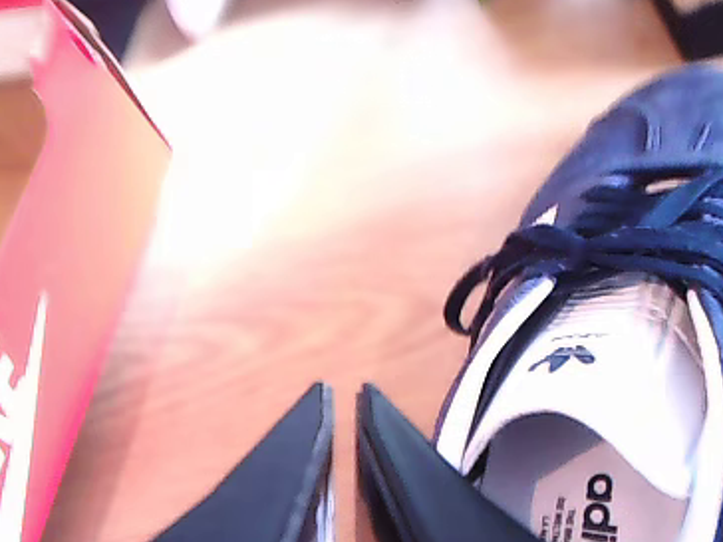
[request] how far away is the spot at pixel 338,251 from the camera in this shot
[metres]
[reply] about 0.404 m
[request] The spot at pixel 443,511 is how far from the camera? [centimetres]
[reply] about 9.4 cm
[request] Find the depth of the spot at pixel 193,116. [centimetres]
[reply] about 49.0 cm
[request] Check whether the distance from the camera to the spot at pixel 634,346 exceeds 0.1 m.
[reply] yep
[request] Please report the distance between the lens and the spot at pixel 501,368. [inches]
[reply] about 10.3 in
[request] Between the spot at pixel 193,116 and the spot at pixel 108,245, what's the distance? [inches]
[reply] about 4.9 in
